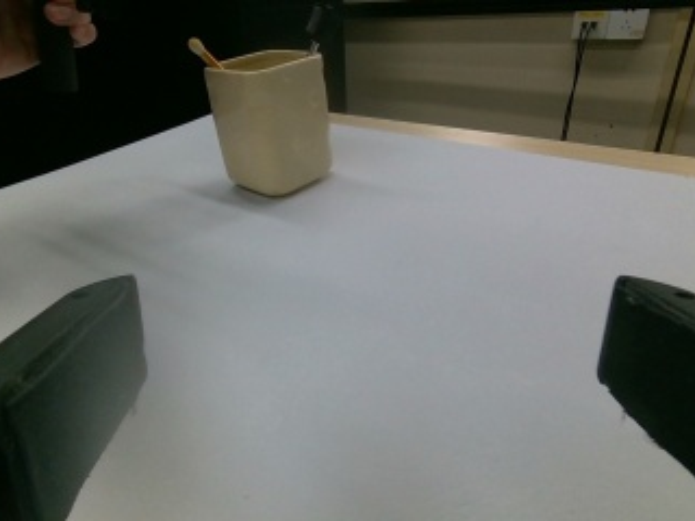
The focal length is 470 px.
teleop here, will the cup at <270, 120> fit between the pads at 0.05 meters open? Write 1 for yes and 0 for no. 0
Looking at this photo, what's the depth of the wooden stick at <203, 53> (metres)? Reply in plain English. The photo places the wooden stick at <203, 53> at a depth of 0.40 meters.
